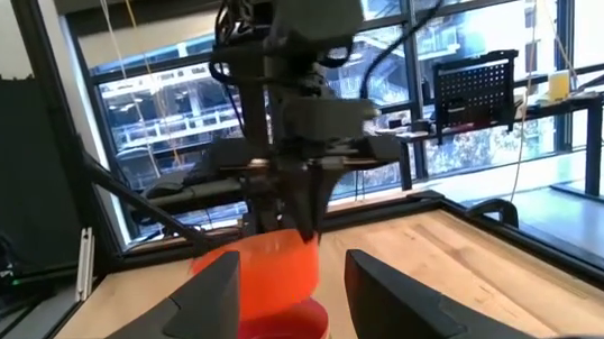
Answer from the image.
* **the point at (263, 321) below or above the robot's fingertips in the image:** Below.
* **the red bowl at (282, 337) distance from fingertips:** 30.9 centimetres.
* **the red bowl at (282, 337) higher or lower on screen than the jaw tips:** Lower.
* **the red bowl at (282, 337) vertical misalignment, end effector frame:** Down 21.7 centimetres.
